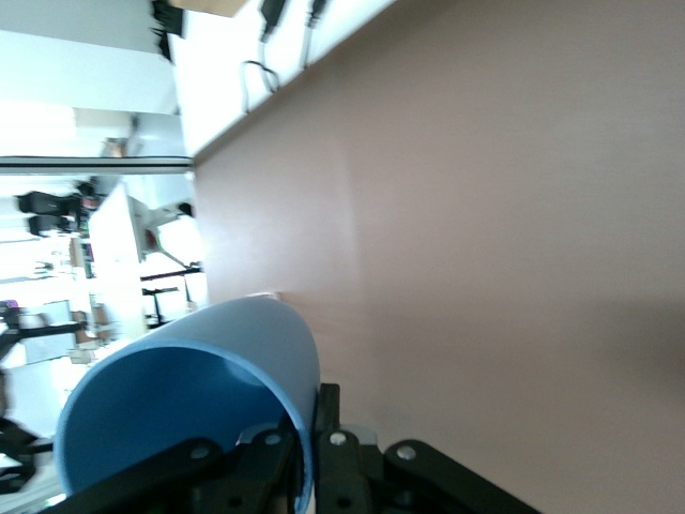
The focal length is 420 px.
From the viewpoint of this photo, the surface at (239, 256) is 42.7 inches away.
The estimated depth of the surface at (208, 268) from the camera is 50.5 inches.
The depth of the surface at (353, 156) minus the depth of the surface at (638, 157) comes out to 12.1 inches.
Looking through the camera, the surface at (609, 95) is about 14.8 inches away.
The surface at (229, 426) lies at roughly 7.7 inches from the camera.
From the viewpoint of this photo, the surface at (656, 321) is 14.6 inches away.
